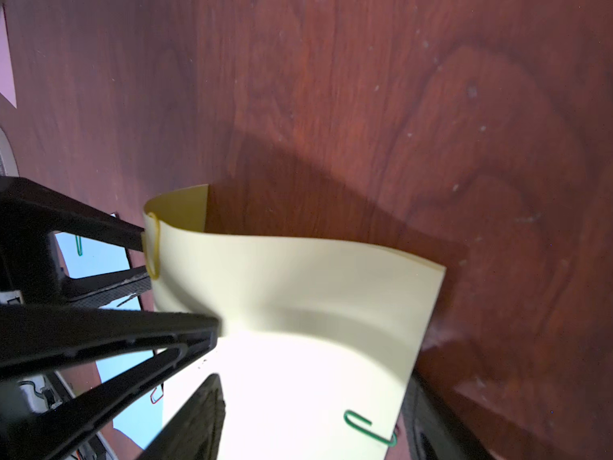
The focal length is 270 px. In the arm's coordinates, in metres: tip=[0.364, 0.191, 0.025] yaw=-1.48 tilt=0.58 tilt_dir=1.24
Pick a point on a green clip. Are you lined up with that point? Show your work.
Green clip: pixel (369, 429)
Where the gripper would land: (333, 367)
Offset right in the picture ≈ 0.015 m
Offset up in the picture ≈ -0.021 m
Picture right, in the arm's axes = (cos(yaw), sin(yaw)) = (cos(-1.48), sin(-1.48)) = (0.091, -0.996)
Picture up, in the arm's axes = (-sin(yaw), cos(yaw)) = (0.996, 0.091)
Move = offset right × picture right + offset up × picture up = 0.015 × (0.091, -0.996) + (-0.021) × (0.996, 0.091) = (-0.020, -0.017) m
Goal = tip + move = (0.364, 0.191) + (-0.020, -0.017) = (0.344, 0.174) m
Length of the move = √((-0.020)² + (-0.017)²) = 0.026 m
Lined up (within 0.02 m)? 0.026 ≥ 0.02, so no
